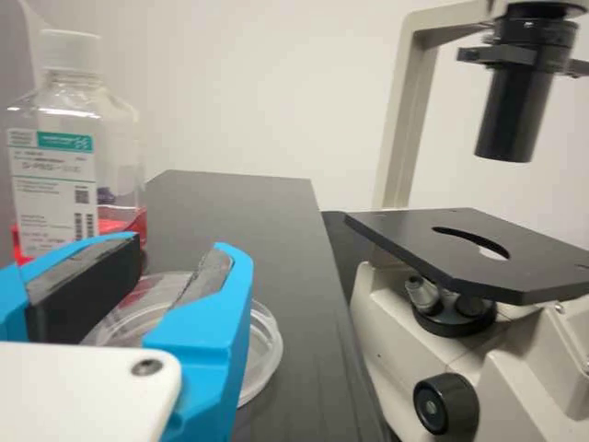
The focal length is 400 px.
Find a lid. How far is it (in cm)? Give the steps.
Location: (72, 51)
Endpoints: (69, 70), (72, 32)
Span in the image = √((72 − 69)² + (70 − 32)²) = 38 px
Actual span ≈ 2.5 cm
Depth = focal length × actual span ÷ span in the image = 400 × 2.5 ÷ 38 = 26.3 cm
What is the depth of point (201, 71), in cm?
101.4
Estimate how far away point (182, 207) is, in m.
0.50
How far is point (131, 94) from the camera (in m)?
1.02
